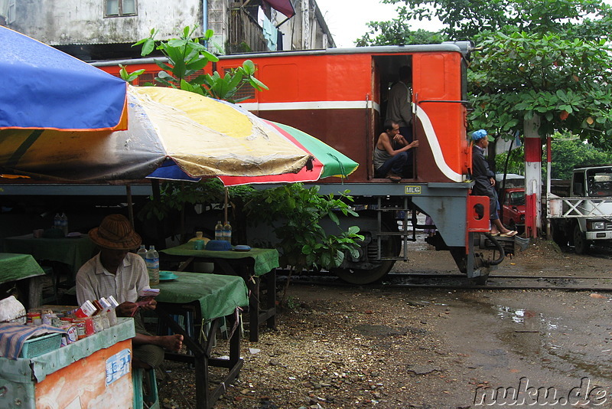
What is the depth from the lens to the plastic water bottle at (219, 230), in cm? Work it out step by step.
Opposite edges: (218, 220), (218, 240)
True size parallel to the image plane ≈ 20.1 cm
Apparent size = 240 − 220 = 20 px
Focal length ≈ 550 px
Depth = focal length × true size / apparent size = 550 × 20.1 / 20 = 552.8 cm
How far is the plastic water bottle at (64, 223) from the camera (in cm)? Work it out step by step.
Opposite edges: (63, 212), (64, 235)
True size parallel to the image plane ≈ 29.4 cm
Apparent size = √((64 − 63)² + (235 − 212)²) = 23 px
Depth = focal length × true size / apparent size = 550 × 29.4 / 23 = 703.0 cm
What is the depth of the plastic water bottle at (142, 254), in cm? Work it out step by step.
Opposite edges: (142, 244), (144, 261)
True size parallel to the image plane ≈ 13.9 cm
Apparent size = √((144 − 142)² + (261 − 244)²) = 17 px
Depth = focal length × true size / apparent size = 550 × 13.9 / 17 = 449.7 cm
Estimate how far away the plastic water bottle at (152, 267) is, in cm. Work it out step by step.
Opposite edges: (151, 245), (152, 285)
True size parallel to the image plane ≈ 29.8 cm
Apparent size = √((152 − 151)² + (285 − 245)²) = 40 px
Depth = focal length × true size / apparent size = 550 × 29.8 / 40 = 409.8 cm
